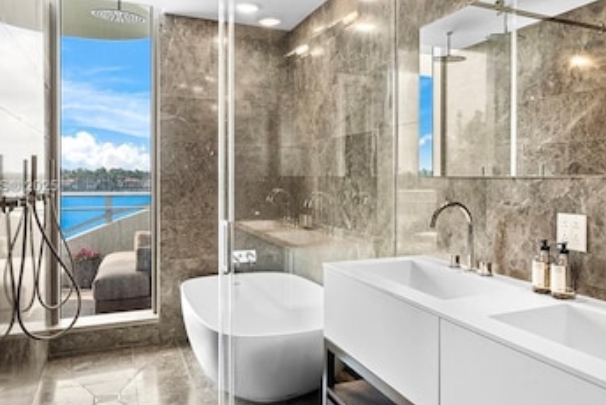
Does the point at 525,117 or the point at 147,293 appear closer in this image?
the point at 525,117

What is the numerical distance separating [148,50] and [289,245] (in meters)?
2.36

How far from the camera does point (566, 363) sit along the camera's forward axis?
1.03 m

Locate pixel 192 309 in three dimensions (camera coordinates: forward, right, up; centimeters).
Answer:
(337, -63, -64)

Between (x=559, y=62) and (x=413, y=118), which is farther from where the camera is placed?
(x=413, y=118)

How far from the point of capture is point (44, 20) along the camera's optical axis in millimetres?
3752

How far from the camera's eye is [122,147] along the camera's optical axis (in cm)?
445

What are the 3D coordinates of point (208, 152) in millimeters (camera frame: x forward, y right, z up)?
(4417, -716, 406)

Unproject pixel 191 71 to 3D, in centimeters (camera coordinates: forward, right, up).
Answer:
(433, -84, 103)

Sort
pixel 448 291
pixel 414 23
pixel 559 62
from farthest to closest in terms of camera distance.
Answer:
1. pixel 414 23
2. pixel 448 291
3. pixel 559 62

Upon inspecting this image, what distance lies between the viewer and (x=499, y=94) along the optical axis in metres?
2.01

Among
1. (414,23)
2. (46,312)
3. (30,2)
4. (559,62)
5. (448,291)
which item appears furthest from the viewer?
(46,312)

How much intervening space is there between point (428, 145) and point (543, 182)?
0.79m

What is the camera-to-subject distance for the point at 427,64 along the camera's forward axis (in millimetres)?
2495

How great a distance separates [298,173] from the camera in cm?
283

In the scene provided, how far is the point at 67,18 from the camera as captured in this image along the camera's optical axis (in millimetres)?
4239

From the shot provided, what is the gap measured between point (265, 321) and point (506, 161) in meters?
1.48

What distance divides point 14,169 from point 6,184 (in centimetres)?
21

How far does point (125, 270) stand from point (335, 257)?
2264mm

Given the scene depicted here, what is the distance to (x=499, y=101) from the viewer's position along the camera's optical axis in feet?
6.59

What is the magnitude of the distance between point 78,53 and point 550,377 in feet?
13.6

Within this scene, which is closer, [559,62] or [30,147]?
[559,62]

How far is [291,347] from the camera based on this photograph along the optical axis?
2.74 m
